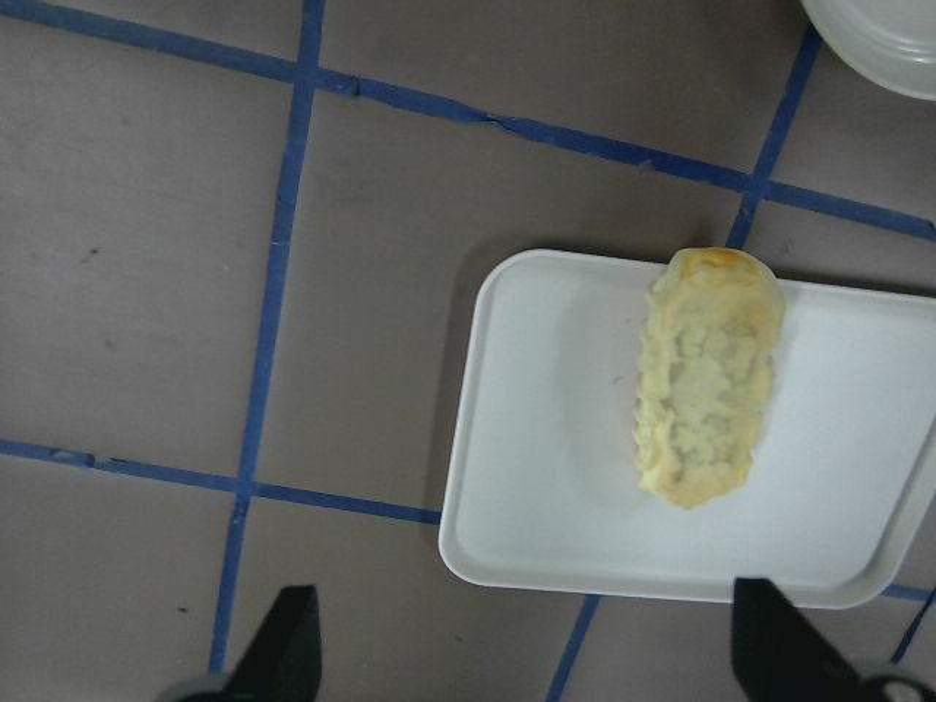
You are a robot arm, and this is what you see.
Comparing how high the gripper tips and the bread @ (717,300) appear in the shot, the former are lower.
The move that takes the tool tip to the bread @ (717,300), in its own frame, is 105 millimetres right, 63 millimetres up and 173 millimetres forward.
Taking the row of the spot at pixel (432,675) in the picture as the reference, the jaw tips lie above it.
